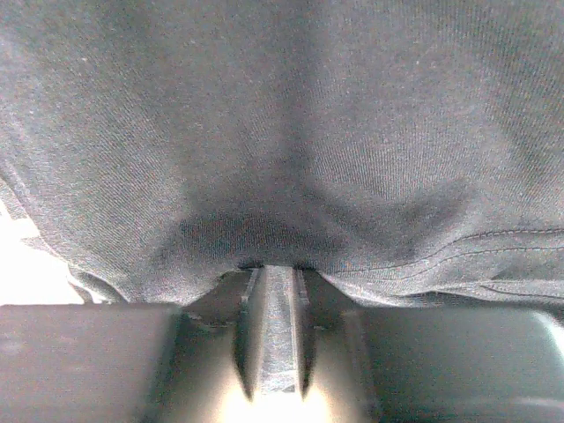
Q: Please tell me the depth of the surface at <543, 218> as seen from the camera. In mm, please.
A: Approx. 123 mm.
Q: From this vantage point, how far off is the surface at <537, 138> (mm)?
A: Approx. 102 mm.
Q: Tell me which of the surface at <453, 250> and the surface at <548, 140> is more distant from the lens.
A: The surface at <453, 250>.
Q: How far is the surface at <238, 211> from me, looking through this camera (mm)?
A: Approx. 117 mm.
